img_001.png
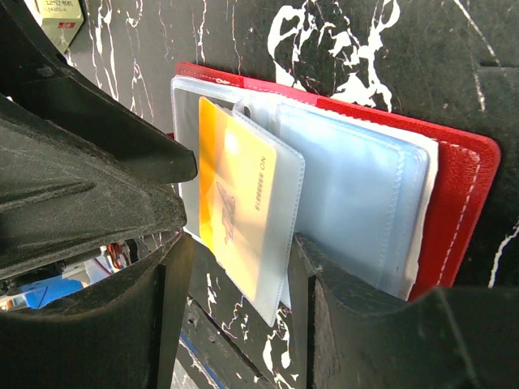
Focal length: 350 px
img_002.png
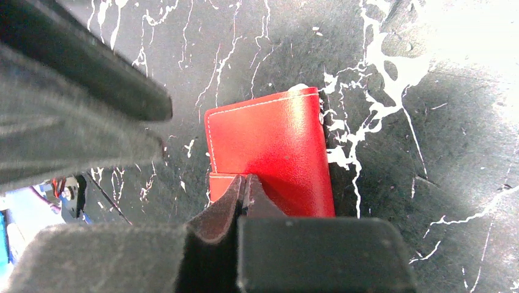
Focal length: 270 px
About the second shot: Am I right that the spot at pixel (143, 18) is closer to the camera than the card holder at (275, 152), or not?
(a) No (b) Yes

a

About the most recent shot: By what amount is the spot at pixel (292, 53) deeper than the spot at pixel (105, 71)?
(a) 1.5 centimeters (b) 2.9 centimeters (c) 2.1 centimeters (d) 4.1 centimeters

d

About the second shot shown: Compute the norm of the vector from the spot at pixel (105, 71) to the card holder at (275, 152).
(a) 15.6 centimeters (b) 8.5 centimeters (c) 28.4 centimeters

b

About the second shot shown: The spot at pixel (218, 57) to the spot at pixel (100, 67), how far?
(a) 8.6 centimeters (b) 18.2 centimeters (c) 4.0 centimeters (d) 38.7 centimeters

a

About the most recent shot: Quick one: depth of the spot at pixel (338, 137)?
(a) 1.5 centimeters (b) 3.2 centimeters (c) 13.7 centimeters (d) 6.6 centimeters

c

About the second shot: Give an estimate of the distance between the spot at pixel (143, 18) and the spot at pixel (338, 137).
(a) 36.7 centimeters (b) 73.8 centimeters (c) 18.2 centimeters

c

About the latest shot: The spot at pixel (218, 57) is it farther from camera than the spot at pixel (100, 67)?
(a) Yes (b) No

a

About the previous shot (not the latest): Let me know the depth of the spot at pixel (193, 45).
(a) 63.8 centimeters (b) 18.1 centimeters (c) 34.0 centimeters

b

